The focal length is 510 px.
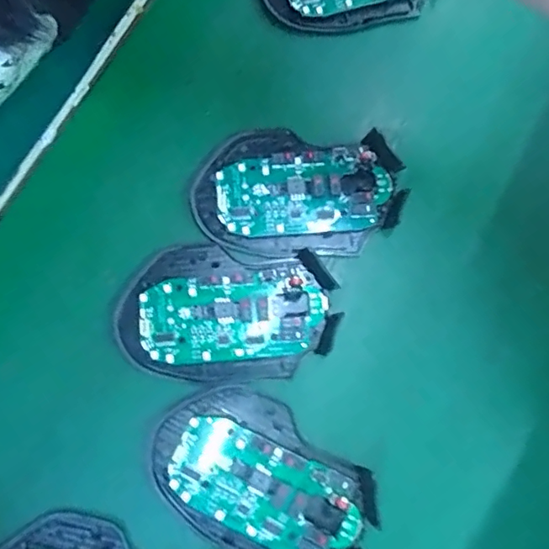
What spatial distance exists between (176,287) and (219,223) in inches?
1.72

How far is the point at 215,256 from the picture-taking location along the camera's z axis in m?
0.284

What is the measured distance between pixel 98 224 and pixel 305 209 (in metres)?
0.128

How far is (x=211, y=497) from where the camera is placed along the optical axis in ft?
0.848

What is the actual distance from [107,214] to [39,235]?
4.2 centimetres

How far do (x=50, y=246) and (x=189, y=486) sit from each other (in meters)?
0.161

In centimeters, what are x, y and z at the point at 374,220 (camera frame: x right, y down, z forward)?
(5.6, -3.0, 28.7)

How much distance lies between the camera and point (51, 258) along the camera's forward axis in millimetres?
304

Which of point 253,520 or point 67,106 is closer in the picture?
point 253,520

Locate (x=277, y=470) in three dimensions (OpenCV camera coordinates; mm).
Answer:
(1, 98, 261)

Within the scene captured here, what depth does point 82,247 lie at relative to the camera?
0.309 m

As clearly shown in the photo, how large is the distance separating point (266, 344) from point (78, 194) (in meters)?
0.149

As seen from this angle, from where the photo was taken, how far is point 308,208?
0.286 m

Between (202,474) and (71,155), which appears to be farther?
(71,155)

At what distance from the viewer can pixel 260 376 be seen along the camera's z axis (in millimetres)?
275

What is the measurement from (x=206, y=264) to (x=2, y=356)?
0.418ft

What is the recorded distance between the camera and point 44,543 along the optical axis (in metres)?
0.255

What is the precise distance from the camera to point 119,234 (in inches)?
12.28

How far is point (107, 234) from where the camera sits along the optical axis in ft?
1.021

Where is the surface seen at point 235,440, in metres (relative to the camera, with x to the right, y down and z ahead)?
(-0.020, 0.084, 0.263)

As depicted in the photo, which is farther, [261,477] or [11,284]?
[11,284]
